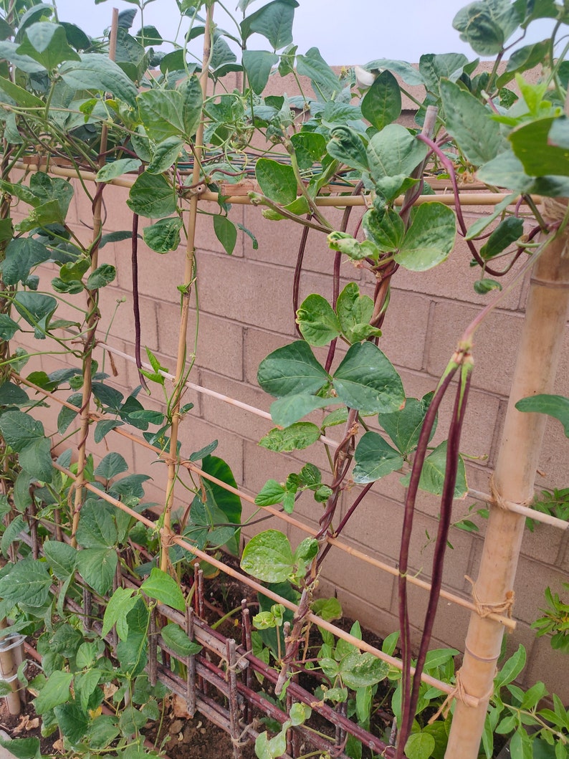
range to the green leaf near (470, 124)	3.4 feet.
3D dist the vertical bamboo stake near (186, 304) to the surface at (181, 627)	2.6 feet.
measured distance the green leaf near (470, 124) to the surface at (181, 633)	4.2 feet.
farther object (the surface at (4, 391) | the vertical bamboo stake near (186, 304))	The surface at (4, 391).
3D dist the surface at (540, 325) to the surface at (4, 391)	4.7 feet.
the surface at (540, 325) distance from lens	3.8 feet.
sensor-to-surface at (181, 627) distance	6.0 feet.
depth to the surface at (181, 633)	5.8 feet.
